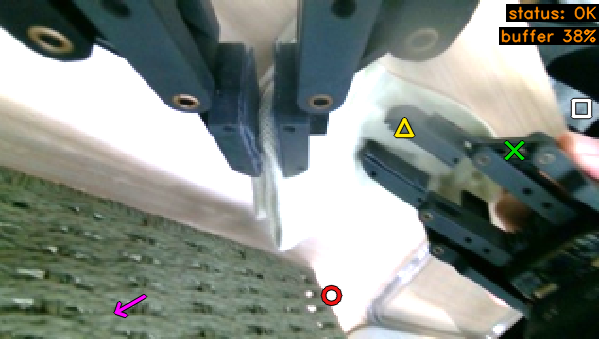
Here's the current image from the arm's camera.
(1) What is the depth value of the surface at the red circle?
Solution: 24.4 cm.
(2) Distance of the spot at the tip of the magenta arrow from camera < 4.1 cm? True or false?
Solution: False.
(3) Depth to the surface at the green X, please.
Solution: 13.5 cm.
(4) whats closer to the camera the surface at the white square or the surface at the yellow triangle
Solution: The surface at the yellow triangle.
